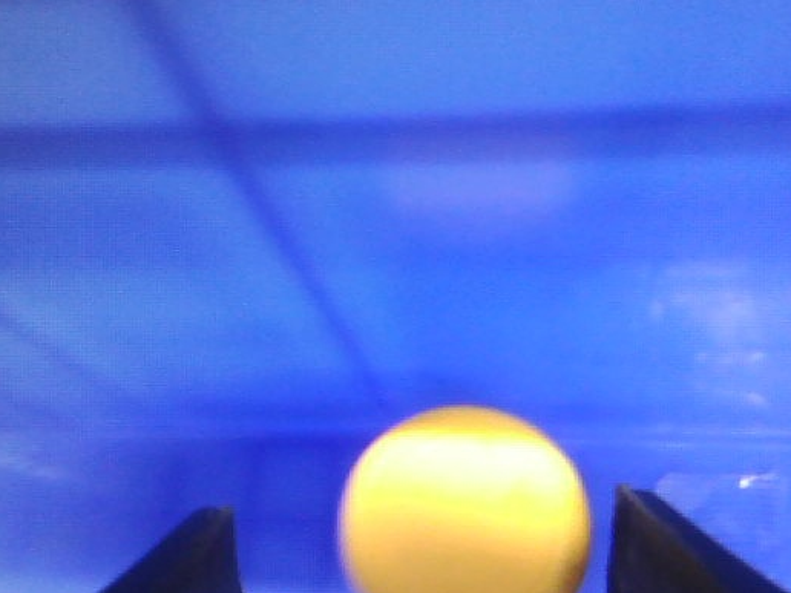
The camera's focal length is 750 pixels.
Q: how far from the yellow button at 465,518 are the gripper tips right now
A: 0.8 centimetres
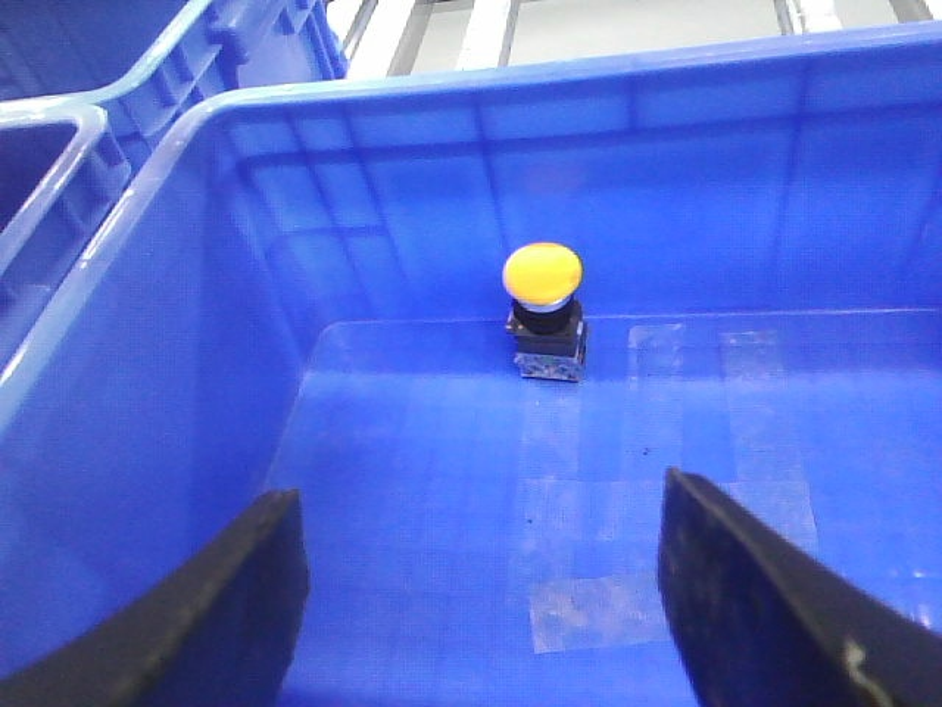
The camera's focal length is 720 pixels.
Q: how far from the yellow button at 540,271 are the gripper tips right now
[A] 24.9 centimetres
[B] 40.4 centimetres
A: [A]
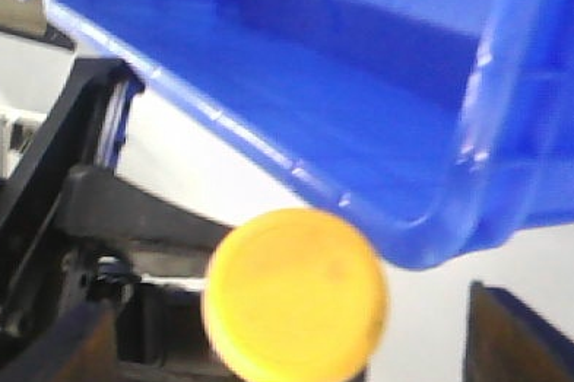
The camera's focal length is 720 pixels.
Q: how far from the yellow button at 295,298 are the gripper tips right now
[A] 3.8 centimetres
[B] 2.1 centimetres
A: [A]
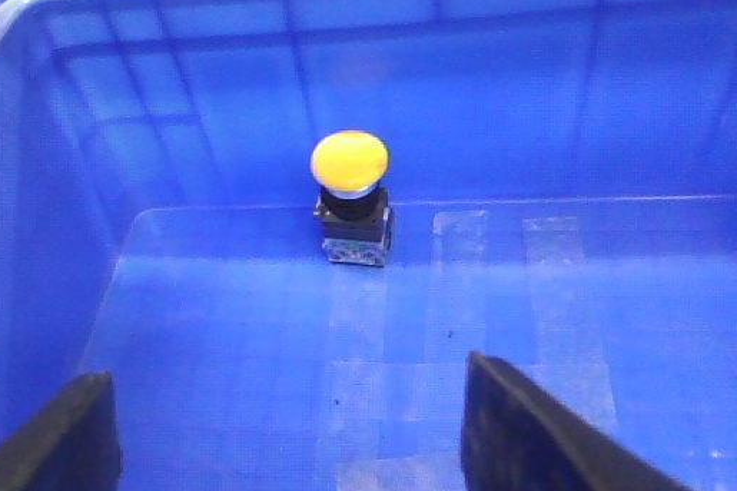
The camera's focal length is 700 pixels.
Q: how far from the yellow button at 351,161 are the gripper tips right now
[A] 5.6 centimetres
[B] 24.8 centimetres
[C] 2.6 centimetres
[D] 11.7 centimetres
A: [B]
